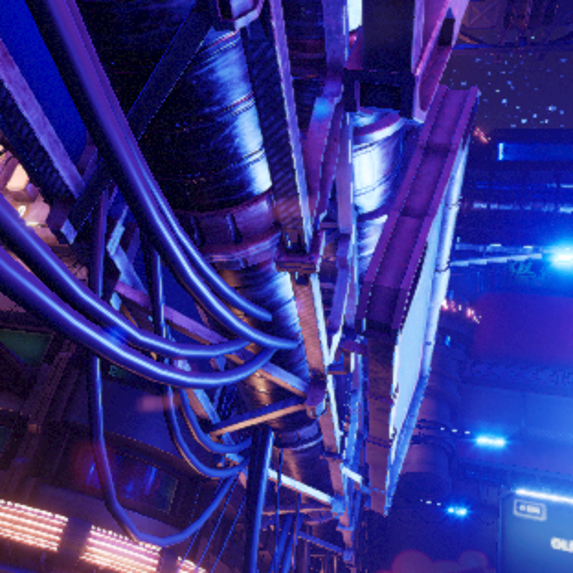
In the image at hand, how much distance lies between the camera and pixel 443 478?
29821 mm

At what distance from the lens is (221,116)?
417cm

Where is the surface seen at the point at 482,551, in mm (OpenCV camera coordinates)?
(10042, 14027, 31503)

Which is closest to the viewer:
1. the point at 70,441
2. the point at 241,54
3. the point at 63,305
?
the point at 63,305

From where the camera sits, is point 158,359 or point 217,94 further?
point 158,359

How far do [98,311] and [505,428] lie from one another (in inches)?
1476

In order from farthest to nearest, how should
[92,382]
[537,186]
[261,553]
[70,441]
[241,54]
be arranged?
[537,186] → [261,553] → [70,441] → [92,382] → [241,54]

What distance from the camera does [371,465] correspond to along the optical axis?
27.6 feet

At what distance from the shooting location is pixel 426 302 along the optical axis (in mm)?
9329

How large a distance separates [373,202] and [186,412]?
152 inches

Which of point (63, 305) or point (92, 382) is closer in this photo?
point (63, 305)

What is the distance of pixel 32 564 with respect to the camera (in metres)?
12.8

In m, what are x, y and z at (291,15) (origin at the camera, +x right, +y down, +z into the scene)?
(0.00, -2.68, 6.09)

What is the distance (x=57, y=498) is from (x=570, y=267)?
49.8 meters

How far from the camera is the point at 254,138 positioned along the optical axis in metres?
4.48

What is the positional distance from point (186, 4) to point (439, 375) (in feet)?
108

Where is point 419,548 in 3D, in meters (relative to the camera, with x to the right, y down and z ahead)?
(6.96, 14.15, 31.85)

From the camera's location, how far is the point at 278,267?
4.98 m

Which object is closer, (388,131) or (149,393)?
(388,131)

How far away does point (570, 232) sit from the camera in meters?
50.9

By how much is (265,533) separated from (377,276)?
73.0ft

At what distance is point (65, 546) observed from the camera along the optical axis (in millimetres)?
12342

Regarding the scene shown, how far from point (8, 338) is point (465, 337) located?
134 feet
